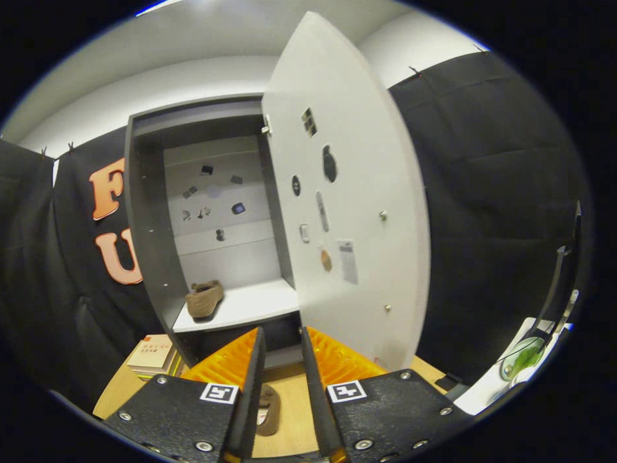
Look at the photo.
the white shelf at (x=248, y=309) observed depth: 48.5 cm
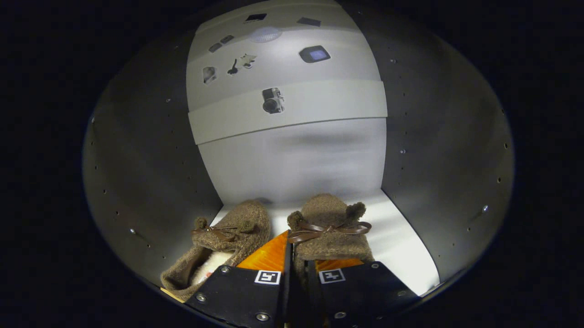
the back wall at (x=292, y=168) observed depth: 24.7 cm
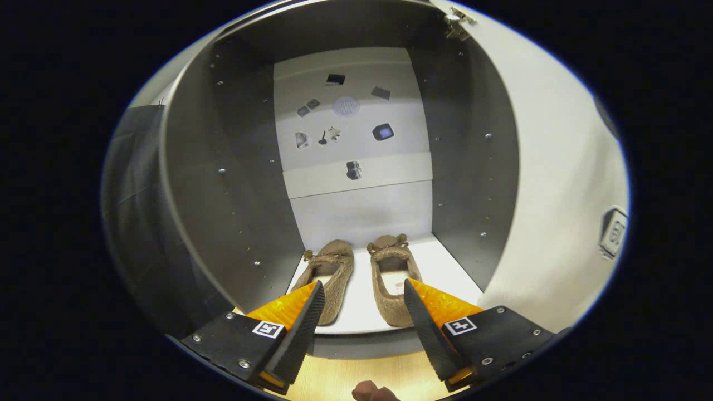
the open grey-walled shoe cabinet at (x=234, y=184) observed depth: 21.0 cm
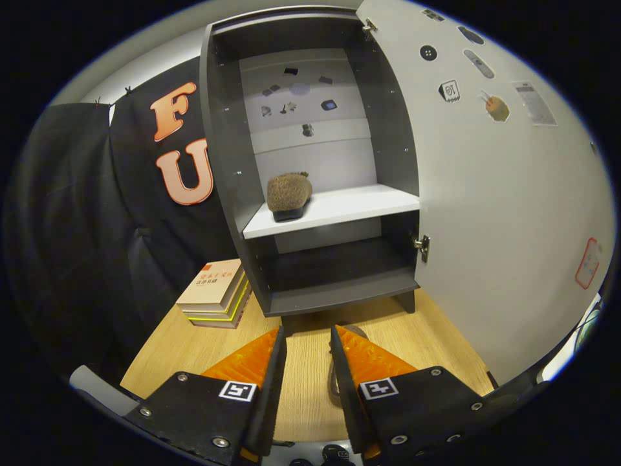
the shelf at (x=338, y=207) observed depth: 39.6 cm
